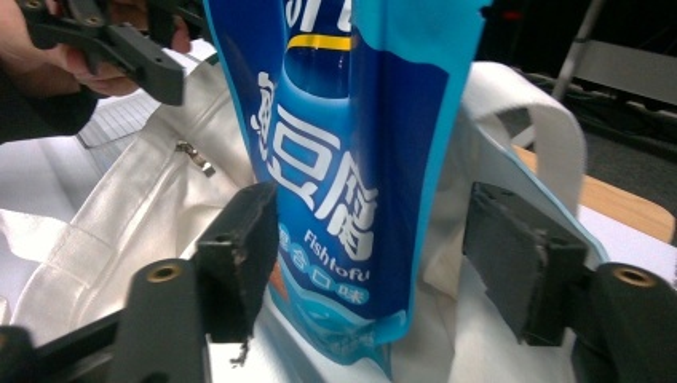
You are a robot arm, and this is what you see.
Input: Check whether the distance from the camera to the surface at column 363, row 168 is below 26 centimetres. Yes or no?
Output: yes
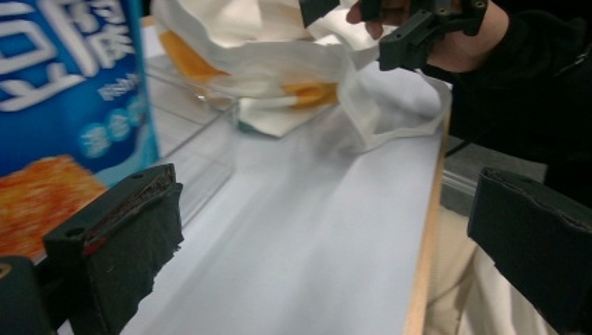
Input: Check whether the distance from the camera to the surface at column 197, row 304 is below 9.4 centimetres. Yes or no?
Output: no
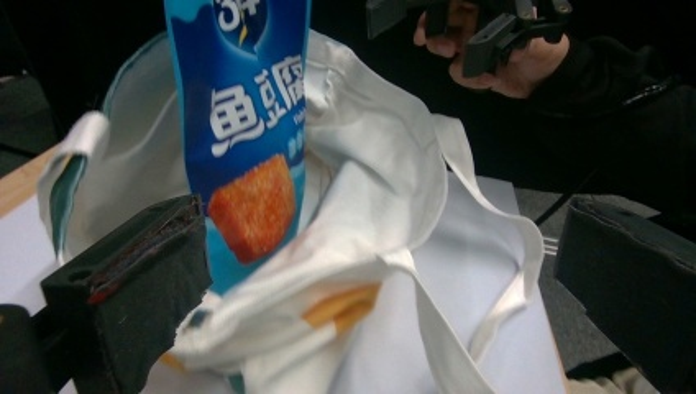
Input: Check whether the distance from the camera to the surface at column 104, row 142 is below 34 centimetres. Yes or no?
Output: yes
